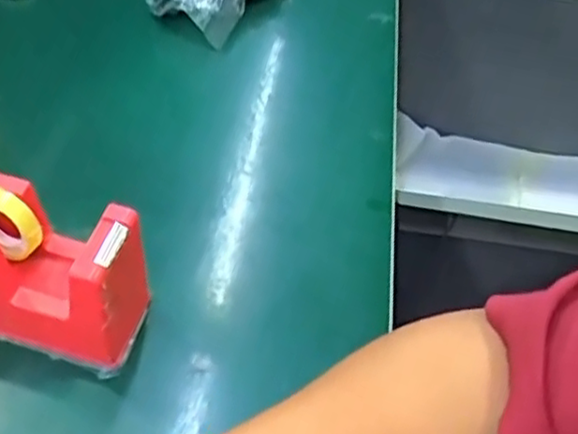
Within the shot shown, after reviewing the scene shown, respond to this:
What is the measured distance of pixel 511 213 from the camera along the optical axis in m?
0.596

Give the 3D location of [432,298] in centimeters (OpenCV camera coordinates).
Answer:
(13.8, 7.9, 69.3)

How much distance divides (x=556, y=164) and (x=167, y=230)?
21.12 inches

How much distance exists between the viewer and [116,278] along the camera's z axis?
33.6 centimetres

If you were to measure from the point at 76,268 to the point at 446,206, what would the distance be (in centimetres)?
36.2

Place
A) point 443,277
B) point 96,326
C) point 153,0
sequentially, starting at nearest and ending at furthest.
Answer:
point 96,326 < point 153,0 < point 443,277

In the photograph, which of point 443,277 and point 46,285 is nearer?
point 46,285

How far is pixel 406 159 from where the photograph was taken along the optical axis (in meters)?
1.050

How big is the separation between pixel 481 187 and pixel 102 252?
2.695 feet

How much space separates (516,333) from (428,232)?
320 mm

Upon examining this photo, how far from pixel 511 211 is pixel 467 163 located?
1.489 feet

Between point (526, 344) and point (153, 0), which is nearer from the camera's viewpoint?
point (526, 344)

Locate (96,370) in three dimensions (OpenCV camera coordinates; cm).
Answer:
(-10.2, 8.1, 37.1)

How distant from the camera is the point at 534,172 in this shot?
3.336 feet

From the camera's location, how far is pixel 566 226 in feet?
1.961

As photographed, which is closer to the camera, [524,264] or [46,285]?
[46,285]

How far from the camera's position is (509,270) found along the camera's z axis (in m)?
0.653

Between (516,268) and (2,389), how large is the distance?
1.486 feet

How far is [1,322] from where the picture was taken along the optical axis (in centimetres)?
36.5

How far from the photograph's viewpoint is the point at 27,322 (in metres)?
0.359

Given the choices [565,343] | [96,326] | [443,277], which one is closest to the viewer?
[565,343]

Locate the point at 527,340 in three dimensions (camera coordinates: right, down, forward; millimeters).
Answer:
(101, 52, 305)

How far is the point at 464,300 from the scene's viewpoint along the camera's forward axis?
2.258 feet
